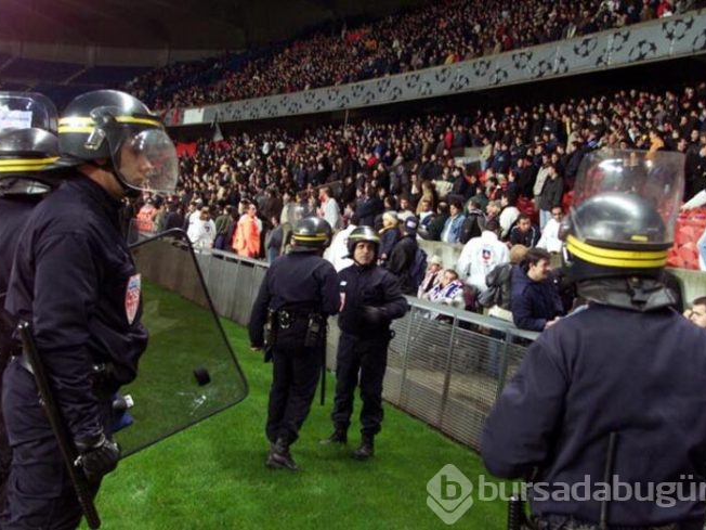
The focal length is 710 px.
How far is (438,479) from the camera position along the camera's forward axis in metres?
5.57

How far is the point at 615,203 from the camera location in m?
2.18

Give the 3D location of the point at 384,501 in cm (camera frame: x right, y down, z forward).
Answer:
(23, 169, 511)

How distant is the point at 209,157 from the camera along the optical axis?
30639 millimetres

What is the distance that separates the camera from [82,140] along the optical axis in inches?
101

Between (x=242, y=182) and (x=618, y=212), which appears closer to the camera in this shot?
(x=618, y=212)

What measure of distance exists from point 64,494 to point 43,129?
6.10 feet

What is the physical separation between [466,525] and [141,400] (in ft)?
8.73

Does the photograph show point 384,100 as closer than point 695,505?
No

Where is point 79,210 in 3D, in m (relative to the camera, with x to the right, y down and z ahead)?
(-0.92, -0.18, 2.40)

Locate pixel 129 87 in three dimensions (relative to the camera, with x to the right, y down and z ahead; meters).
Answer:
(-14.21, -11.28, 45.13)

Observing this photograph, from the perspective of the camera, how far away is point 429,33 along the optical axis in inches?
974

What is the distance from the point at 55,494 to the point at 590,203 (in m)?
1.98

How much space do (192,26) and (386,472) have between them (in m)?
44.4

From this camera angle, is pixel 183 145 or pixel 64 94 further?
pixel 64 94

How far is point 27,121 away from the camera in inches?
141

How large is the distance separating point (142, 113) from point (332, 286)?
3.00m

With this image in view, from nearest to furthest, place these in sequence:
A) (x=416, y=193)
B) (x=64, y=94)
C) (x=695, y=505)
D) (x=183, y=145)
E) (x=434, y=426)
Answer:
(x=695, y=505), (x=434, y=426), (x=416, y=193), (x=183, y=145), (x=64, y=94)

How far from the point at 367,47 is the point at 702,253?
2162 centimetres

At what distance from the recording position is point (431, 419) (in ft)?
23.1

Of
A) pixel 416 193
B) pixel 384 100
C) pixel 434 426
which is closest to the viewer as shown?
pixel 434 426

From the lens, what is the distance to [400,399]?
764 centimetres

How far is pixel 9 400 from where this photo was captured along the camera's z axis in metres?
2.43
